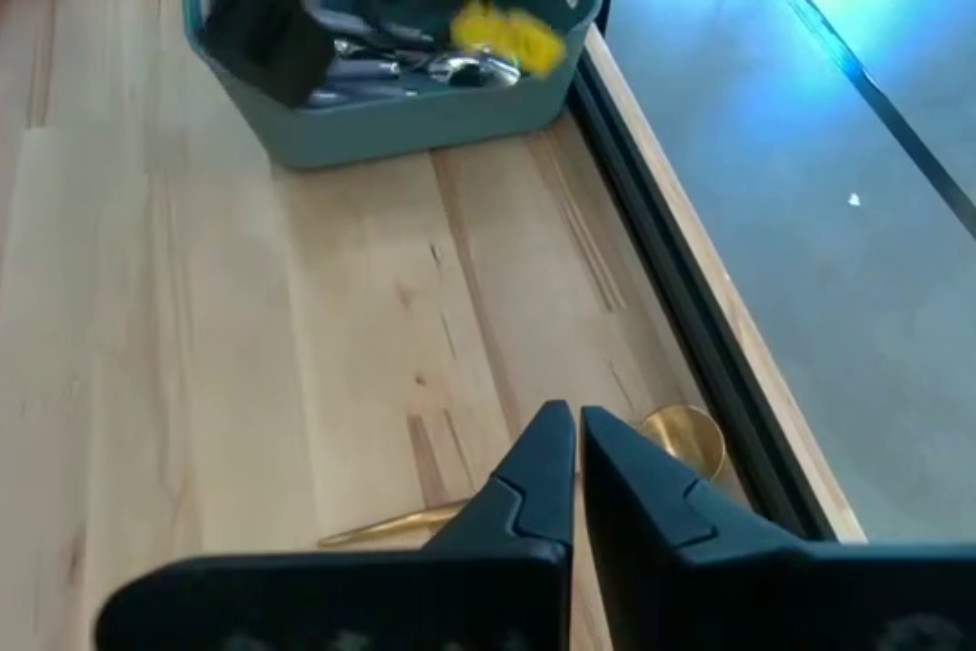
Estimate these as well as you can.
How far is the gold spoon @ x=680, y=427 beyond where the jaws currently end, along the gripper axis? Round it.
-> 5 inches
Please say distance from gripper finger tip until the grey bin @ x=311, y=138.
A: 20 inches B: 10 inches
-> B: 10 inches
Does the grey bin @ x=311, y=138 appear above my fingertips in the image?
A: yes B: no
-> A: yes
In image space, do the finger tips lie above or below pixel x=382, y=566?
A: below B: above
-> B: above
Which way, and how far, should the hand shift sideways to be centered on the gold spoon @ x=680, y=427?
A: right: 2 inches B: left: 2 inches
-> A: right: 2 inches
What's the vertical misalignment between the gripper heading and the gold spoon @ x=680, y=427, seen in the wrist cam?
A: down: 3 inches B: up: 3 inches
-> A: down: 3 inches
